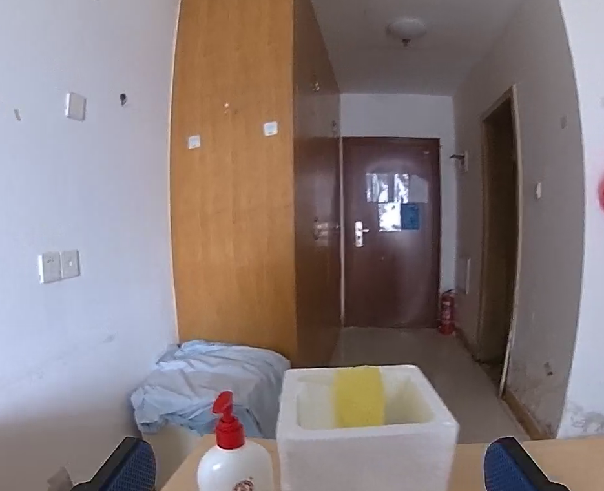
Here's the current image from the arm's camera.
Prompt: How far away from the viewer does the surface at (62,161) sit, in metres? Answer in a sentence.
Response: The surface at (62,161) is at a depth of 1.071 metres.

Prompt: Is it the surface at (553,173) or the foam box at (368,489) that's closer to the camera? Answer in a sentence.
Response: Looking at the surface at (553,173) and the foam box at (368,489), what sits nearer the lens is the foam box at (368,489).

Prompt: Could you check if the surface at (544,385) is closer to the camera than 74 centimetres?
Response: nope

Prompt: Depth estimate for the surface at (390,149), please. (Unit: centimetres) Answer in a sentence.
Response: The z-distance from the camera to the surface at (390,149) is 398.9 centimetres.

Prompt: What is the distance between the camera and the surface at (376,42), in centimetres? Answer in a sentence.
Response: The distance between the lens and the surface at (376,42) is 276.1 centimetres.

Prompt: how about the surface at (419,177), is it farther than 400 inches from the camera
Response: nope

